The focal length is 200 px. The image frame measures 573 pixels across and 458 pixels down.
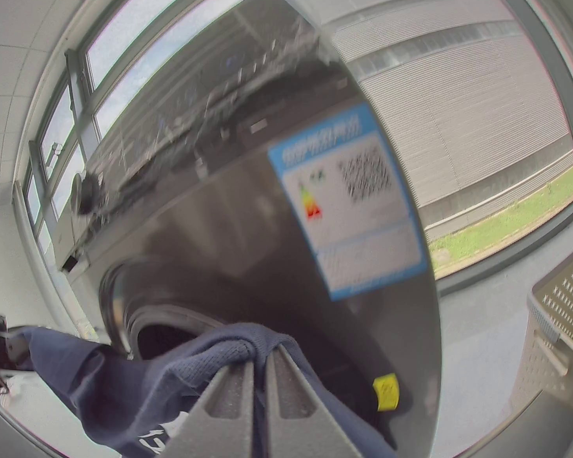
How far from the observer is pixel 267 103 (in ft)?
0.371

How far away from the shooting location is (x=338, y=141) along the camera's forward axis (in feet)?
0.370

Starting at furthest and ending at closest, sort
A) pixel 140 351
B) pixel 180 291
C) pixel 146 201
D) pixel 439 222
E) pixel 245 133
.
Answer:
1. pixel 439 222
2. pixel 140 351
3. pixel 180 291
4. pixel 146 201
5. pixel 245 133

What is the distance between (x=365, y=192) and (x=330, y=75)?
0.072 metres

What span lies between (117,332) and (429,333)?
44.8 cm

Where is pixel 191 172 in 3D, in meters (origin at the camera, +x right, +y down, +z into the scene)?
(-0.069, -0.042, 0.136)

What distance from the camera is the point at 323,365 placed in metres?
0.157

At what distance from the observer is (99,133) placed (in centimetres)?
108.4

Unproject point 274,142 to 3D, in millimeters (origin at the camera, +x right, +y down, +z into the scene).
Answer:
(-6, -54, 120)

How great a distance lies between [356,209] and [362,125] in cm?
4.9

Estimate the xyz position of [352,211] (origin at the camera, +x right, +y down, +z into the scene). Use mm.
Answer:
(39, -11, 121)

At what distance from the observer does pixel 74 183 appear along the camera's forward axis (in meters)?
0.170

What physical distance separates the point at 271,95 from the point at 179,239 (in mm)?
130

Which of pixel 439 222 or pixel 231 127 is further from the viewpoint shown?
pixel 439 222

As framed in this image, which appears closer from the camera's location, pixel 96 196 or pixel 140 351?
pixel 96 196

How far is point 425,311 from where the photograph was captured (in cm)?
12.4

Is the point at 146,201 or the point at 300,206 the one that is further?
the point at 146,201

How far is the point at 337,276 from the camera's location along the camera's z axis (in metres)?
0.133

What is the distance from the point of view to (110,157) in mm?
154

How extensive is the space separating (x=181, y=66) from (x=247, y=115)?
0.076m

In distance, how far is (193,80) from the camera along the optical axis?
11.5 centimetres

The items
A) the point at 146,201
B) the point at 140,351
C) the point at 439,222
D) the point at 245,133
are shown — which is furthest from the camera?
the point at 439,222

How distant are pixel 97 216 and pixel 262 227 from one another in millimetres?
200
